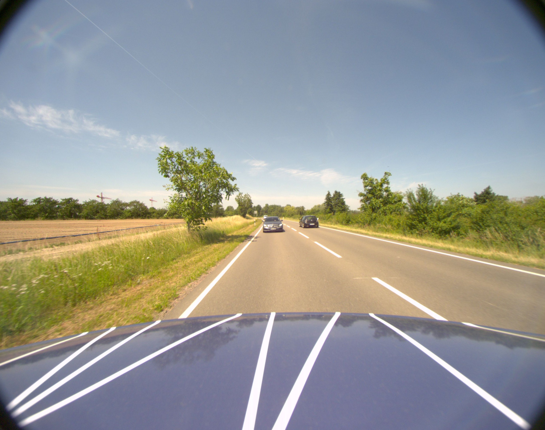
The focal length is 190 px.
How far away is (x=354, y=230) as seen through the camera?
16.9m

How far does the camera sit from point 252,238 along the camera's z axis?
14.3 metres

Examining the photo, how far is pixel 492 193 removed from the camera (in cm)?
4944

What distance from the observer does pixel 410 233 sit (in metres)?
12.2

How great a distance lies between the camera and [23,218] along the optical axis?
157 ft

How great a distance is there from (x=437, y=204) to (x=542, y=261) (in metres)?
5.78

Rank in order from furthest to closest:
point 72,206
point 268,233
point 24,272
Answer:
point 72,206
point 268,233
point 24,272

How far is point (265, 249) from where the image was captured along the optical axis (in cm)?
938

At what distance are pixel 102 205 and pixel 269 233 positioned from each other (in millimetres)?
61525

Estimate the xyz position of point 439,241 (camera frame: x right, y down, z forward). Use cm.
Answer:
(885, 128, 1023)

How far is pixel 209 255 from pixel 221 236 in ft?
20.1

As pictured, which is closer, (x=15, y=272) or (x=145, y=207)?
(x=15, y=272)

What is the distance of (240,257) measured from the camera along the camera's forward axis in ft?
25.6

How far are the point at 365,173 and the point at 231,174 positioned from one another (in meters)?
15.6

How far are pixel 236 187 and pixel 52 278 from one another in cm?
961

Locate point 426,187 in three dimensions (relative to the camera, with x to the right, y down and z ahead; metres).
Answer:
(9.55, -1.84, 11.96)

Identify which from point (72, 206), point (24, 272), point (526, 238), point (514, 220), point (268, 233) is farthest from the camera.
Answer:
point (72, 206)

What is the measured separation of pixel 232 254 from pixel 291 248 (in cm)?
283

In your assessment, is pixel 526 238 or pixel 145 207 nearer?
pixel 526 238

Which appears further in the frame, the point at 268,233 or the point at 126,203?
the point at 126,203

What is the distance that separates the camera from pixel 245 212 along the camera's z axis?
5306cm

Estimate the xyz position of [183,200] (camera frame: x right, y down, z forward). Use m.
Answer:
(-5.16, -0.98, 10.96)

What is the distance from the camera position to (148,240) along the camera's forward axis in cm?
864
